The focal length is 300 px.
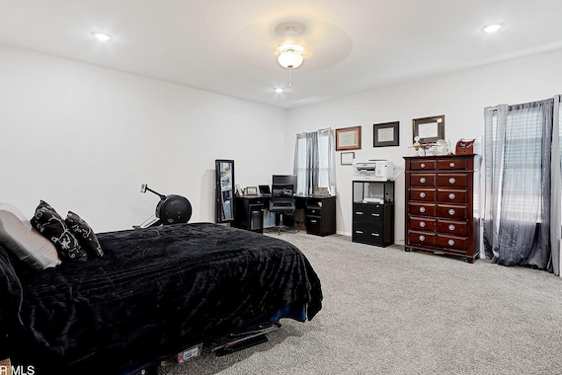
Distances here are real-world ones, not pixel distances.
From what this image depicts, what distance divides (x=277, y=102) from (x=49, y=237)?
5386 millimetres

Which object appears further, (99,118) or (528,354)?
(99,118)

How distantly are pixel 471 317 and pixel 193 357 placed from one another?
89.8 inches

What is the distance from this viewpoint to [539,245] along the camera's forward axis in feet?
12.9

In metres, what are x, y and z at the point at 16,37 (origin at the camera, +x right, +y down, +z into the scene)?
(-3.15, -1.78, 3.58)

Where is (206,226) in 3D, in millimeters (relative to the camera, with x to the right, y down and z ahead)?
(-770, 402, 3180)

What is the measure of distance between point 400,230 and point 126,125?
4.88m

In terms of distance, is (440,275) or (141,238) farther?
(440,275)

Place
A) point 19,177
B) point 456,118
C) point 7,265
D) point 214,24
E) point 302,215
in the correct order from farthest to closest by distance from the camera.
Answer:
point 302,215 → point 456,118 → point 19,177 → point 214,24 → point 7,265

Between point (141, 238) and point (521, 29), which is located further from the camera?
point (521, 29)

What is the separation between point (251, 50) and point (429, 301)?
349 cm

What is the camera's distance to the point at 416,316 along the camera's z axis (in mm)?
2646

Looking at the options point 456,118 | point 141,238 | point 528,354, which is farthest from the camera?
point 456,118

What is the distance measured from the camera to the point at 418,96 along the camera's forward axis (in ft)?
16.7

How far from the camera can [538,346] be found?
85.8 inches

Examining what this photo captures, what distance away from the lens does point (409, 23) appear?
3.15 m

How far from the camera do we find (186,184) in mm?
5503

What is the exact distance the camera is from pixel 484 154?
172 inches

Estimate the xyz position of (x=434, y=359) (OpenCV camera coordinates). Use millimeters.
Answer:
(1007, 1131, 2033)

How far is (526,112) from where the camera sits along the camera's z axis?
157 inches

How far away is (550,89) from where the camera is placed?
3.84m

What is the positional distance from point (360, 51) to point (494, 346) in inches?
134

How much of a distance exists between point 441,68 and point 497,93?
835mm
